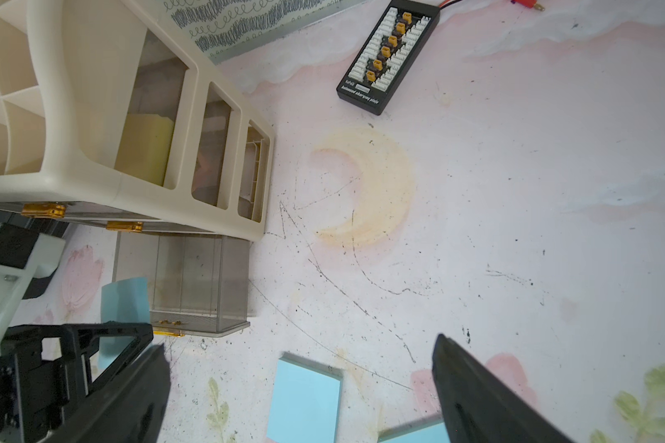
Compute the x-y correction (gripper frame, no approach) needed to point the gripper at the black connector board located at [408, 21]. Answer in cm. You'd move 14.0 centimetres to the right and 12.0 centimetres up.
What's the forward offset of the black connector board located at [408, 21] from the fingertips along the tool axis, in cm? About 36.0 centimetres, forward only.
